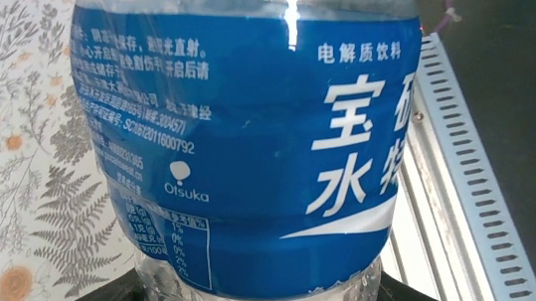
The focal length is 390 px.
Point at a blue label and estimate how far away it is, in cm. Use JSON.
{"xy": [252, 132], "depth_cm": 5.6}
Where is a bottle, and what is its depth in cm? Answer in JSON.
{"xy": [245, 94], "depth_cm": 5.4}
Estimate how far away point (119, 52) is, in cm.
5.8
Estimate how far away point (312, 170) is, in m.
0.060
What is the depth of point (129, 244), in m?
0.406
